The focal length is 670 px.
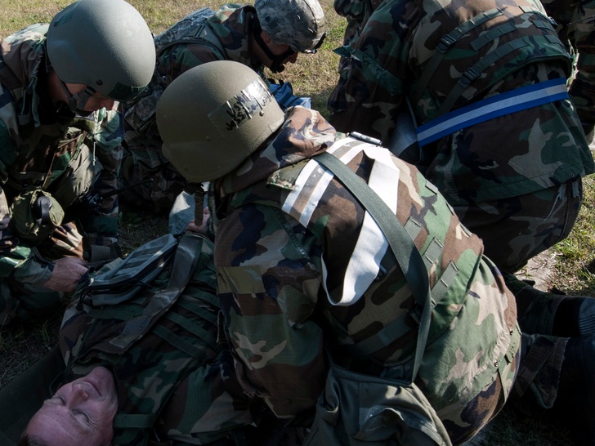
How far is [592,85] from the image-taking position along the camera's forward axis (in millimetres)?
4593

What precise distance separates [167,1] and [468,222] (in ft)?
24.8

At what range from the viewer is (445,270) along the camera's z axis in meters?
2.03

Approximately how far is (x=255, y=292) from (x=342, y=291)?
25 centimetres

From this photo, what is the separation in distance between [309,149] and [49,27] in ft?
5.10

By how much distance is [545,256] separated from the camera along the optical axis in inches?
150

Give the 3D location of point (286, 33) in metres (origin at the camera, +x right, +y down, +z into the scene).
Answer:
(-0.06, -1.05, 3.64)

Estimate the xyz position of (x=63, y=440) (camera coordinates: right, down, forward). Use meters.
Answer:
(-0.83, 0.77, 2.34)

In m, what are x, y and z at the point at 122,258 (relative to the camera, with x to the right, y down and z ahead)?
(-0.93, 0.19, 3.49)

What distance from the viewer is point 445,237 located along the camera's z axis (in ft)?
6.71

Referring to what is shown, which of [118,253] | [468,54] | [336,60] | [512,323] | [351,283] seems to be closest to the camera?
[351,283]

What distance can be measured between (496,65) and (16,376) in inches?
98.7

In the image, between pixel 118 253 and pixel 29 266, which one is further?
pixel 118 253

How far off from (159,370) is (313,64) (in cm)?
453

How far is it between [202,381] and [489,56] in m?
1.75

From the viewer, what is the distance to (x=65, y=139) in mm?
3262

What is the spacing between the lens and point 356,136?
2.15 m

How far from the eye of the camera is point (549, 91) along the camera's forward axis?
9.19 ft

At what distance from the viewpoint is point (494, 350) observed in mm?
2187

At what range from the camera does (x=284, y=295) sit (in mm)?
1903

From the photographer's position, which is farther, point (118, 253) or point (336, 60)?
point (336, 60)

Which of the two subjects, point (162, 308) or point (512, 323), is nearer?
point (512, 323)

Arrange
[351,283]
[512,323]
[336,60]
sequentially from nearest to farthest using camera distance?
[351,283], [512,323], [336,60]
